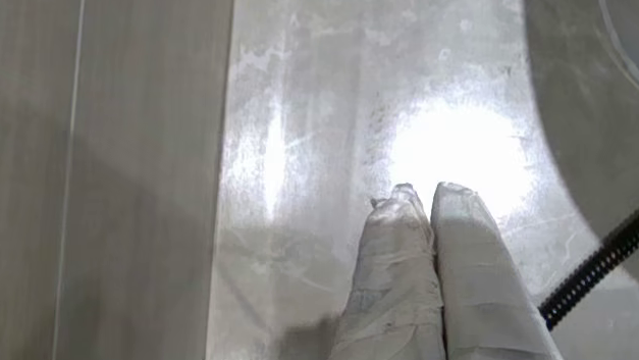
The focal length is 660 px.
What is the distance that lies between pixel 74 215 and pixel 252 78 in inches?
11.84

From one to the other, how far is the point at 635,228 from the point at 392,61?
275mm

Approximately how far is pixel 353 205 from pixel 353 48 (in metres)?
0.149

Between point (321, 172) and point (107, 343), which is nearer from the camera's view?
point (107, 343)

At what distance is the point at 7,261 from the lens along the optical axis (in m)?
0.323

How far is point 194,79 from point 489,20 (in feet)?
0.919

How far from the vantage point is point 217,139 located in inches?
24.65

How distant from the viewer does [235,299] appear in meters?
0.624

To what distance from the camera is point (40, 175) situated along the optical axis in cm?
34.8

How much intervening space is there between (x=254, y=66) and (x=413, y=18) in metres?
0.158

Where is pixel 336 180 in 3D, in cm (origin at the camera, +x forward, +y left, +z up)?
(62.8, -1.7, 0.0)

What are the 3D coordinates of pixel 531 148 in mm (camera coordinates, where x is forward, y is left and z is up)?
(614, -199, 30)

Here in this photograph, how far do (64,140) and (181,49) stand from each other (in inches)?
7.21

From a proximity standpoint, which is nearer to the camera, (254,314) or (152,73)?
(152,73)

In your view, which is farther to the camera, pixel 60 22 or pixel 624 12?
pixel 624 12

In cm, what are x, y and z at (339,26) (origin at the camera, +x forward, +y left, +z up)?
(64.8, -2.1, 14.6)

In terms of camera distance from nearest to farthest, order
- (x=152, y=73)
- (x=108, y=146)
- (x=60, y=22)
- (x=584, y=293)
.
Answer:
(x=60, y=22), (x=108, y=146), (x=152, y=73), (x=584, y=293)

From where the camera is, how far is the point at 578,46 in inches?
24.39

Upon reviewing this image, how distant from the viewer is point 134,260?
0.463 meters

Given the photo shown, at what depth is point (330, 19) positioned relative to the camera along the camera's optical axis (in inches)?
25.56

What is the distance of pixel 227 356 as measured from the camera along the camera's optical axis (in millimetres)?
620

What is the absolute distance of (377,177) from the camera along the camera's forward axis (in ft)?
2.049

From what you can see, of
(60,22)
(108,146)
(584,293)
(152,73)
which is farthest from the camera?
(584,293)
